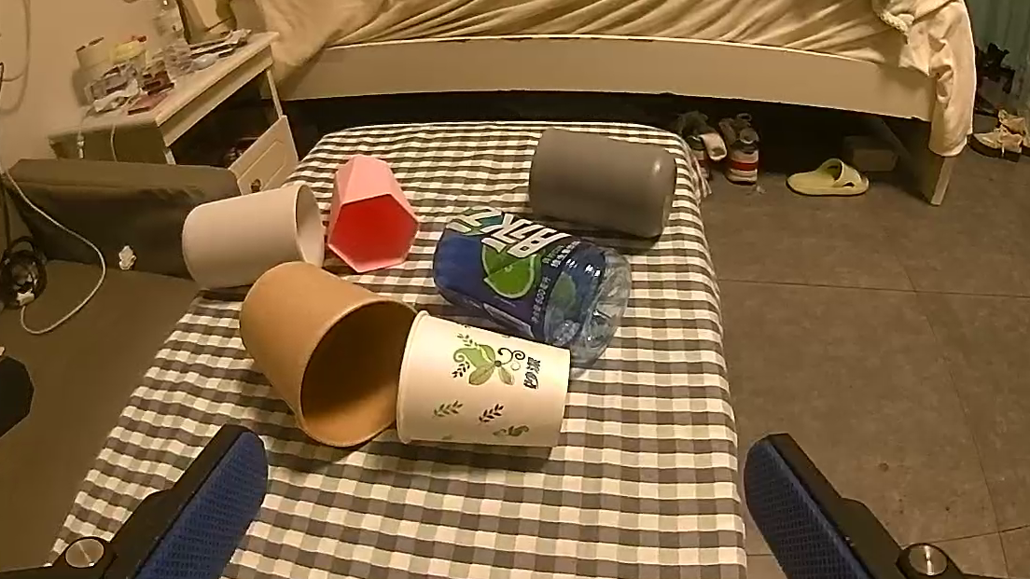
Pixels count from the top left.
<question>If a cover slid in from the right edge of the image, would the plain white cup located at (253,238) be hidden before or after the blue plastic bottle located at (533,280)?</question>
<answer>after</answer>
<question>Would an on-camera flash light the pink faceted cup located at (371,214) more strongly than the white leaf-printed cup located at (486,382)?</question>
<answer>no</answer>
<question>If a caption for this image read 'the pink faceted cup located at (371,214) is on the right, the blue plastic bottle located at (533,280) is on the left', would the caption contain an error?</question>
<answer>yes</answer>
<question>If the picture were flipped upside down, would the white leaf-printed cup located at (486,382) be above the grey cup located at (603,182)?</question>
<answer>yes</answer>
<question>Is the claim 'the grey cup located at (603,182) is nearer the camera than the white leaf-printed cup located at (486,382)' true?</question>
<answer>no</answer>
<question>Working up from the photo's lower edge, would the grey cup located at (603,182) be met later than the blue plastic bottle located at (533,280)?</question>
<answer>yes</answer>
